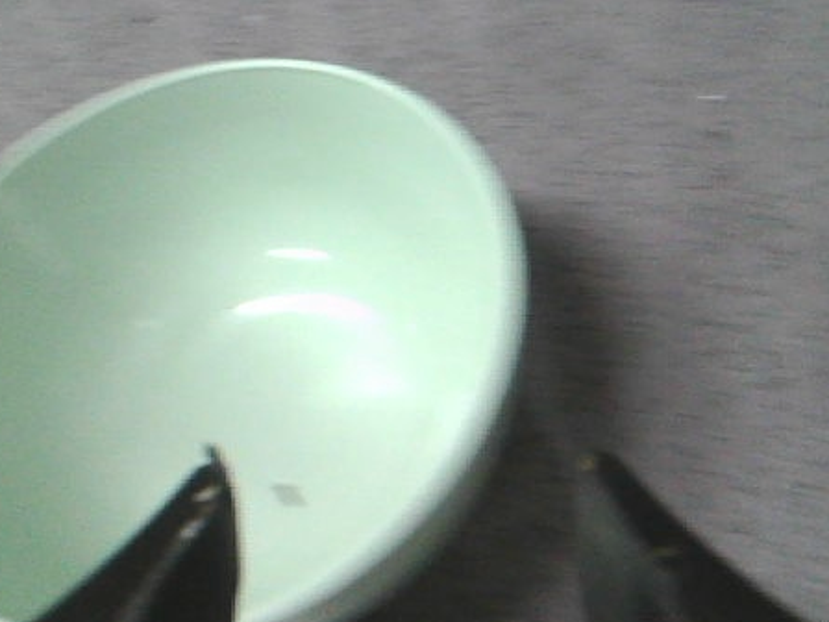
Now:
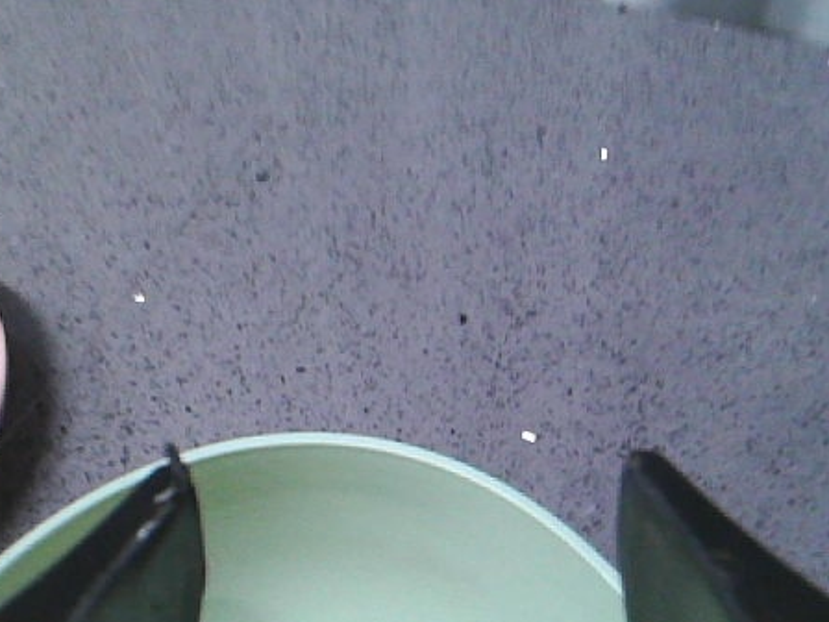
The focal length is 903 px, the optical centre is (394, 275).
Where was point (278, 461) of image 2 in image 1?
[146, 108]
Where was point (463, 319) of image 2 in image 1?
hidden
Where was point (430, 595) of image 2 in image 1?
[291, 197]
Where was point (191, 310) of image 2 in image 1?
hidden
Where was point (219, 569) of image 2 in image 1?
[132, 217]
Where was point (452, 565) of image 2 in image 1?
[296, 160]
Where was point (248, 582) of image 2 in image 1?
[158, 225]
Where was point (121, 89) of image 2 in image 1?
out of view
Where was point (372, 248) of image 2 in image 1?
[239, 44]
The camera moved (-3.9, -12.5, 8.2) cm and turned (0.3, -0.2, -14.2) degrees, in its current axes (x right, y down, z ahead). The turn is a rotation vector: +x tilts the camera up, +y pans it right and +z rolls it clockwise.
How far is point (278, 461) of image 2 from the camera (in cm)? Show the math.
In image 1: (146, 108)
Lens distortion: small
Without the rotation = (146, 108) rotated by (-0.3, 0.2, 14.2) degrees = (197, 58)
Parallax in y = 58 - 461 = -403 px
Pixels from centre = 58 - 275 = -217 px
Depth = (focal length * move down - pixels from centre * move ahead) / parallax = (903 * (-12.5) - (-217) * 8.2) / (-403) = (-11287.5 - (-1779.4)) / (-403) = -9508.1 / (-403) = 23.6 cm
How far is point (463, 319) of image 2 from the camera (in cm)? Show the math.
In image 1: hidden, so can't triangulate
Depth by eye ~ 37.4 cm
